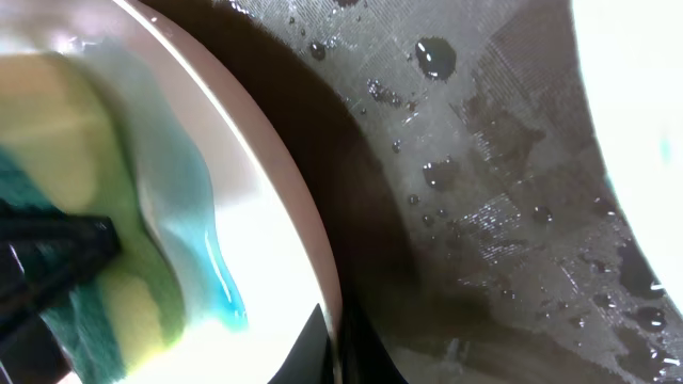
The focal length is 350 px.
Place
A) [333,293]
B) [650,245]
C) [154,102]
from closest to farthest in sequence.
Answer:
[650,245], [333,293], [154,102]

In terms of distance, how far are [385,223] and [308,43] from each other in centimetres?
4.5

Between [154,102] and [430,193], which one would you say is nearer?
[430,193]

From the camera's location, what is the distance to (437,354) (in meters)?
0.088

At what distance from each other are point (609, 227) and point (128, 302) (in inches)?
5.86

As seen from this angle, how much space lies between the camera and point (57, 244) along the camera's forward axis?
11.6cm

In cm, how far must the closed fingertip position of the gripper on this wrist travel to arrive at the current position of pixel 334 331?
1.8

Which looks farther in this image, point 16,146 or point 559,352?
point 16,146

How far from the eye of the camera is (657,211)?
0.056 meters

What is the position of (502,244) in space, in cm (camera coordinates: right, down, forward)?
(3.3, 1.1, 7.1)

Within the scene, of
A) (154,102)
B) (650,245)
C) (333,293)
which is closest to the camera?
(650,245)

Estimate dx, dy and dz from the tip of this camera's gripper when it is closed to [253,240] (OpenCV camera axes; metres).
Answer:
(-0.025, -0.020, 0.009)

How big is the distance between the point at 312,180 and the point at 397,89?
0.106ft

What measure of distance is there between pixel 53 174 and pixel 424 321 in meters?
0.126

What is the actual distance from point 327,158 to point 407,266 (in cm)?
3.3

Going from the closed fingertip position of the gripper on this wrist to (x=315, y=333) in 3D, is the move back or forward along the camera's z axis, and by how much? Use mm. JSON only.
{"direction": "back", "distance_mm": 22}

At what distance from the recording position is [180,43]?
8.6 cm

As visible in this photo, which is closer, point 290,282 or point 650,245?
point 650,245

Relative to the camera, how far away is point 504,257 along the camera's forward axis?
71mm

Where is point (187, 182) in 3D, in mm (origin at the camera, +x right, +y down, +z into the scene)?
(-48, -3, 111)

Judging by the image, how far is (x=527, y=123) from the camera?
6.1cm

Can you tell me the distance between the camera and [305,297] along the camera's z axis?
0.099 meters

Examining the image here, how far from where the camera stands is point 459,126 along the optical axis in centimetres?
6.7

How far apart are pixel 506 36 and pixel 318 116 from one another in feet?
0.137

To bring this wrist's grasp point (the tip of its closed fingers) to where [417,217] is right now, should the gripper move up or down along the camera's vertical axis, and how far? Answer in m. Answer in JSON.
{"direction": "up", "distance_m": 0.029}

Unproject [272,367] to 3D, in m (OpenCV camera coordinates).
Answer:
(-0.022, 0.059, 0.116)

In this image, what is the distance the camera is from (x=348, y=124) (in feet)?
0.258
